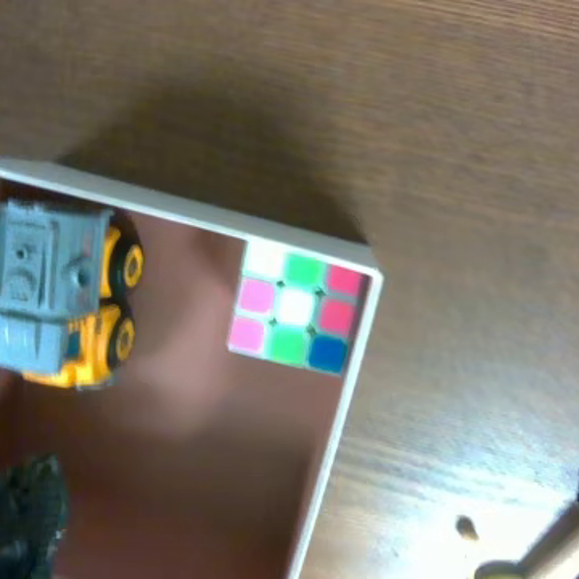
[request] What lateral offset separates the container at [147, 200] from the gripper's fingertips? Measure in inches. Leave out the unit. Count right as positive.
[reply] -3.1
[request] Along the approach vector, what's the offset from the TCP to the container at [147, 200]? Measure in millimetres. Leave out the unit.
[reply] 167
